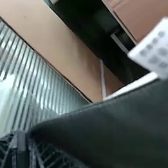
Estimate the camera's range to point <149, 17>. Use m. 1.94 m
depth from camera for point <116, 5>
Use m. 1.90 m
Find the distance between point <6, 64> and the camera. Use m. 1.51 m
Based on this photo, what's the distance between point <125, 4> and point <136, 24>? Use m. 0.15 m
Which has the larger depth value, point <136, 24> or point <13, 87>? point <136, 24>
